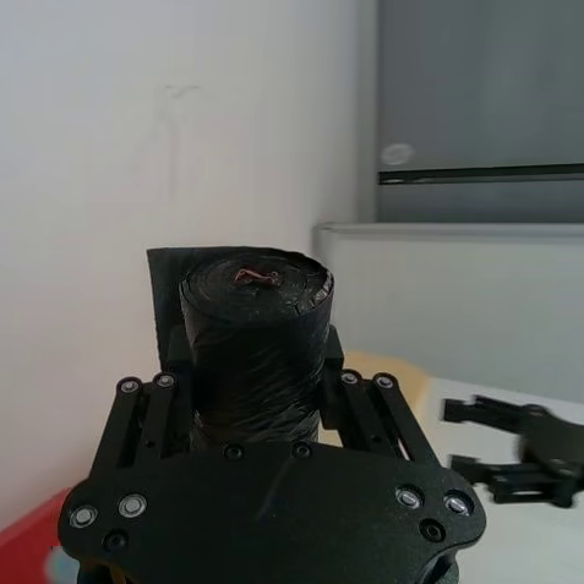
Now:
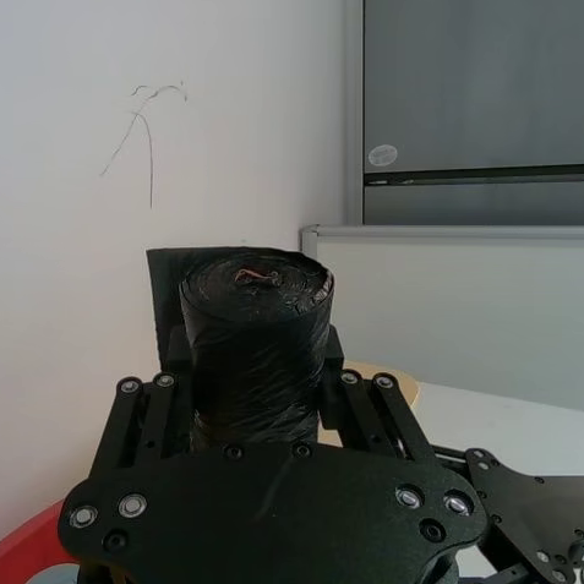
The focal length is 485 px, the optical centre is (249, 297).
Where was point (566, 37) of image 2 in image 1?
[582, 35]
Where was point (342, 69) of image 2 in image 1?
[357, 69]
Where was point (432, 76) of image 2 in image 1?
[447, 75]
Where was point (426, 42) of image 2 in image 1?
[441, 41]
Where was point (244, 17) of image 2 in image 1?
[260, 20]
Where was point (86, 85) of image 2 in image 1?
[109, 87]
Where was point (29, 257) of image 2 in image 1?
[56, 250]
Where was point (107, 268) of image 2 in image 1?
[127, 261]
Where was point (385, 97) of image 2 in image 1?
[400, 96]
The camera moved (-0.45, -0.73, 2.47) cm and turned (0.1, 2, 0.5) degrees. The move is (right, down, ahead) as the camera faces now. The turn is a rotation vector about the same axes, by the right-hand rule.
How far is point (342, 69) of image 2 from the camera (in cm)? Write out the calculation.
Same point in image 1: (357, 69)
Lens distortion: small
With the camera's turn undone = (357, 69) rotated by (-0.1, -2, -0.5) degrees = (337, 71)
Shift in x = 337 - 342 = -5 px, too small to triangulate
Depth by eye ≈ 109.8 cm
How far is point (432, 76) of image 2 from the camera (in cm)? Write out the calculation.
Same point in image 1: (447, 75)
Lens distortion: small
With the camera's turn undone = (447, 75) rotated by (-0.1, -2, -0.5) degrees = (425, 77)
Shift in x = 425 - 432 = -7 px, too small to triangulate
Depth by eye ≈ 108.5 cm
